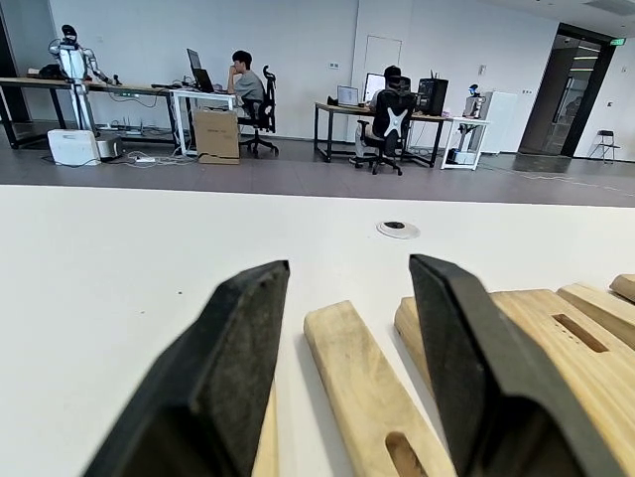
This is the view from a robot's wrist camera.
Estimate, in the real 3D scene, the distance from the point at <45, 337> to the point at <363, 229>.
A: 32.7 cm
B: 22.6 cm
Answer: A
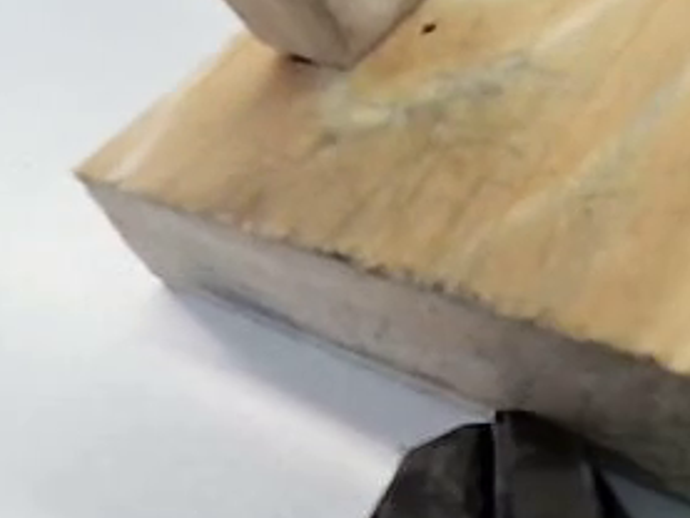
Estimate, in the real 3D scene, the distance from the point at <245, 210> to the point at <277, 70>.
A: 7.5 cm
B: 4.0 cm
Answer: B
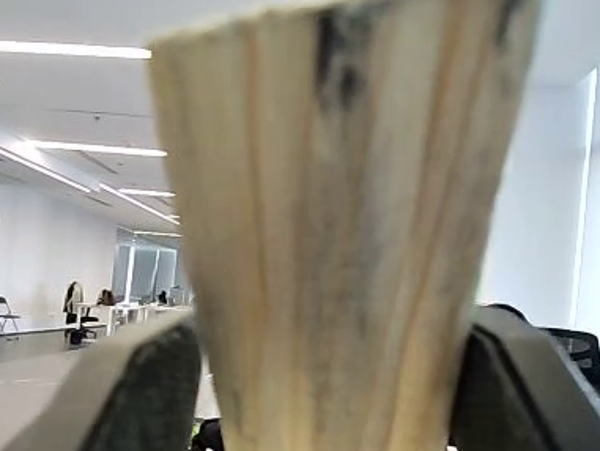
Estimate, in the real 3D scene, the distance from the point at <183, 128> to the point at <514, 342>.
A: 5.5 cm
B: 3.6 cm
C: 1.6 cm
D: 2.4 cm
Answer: A
